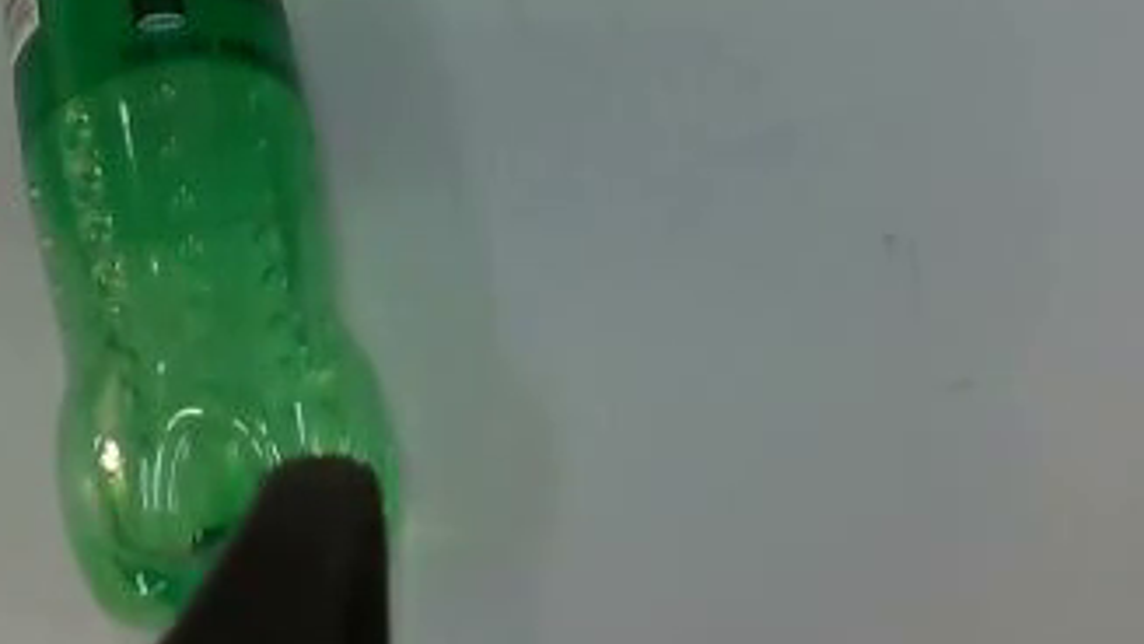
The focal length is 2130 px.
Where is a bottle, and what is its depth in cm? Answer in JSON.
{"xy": [215, 365], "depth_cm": 36.9}
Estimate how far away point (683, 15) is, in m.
0.505
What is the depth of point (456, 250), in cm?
46.6
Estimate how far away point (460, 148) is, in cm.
48.4
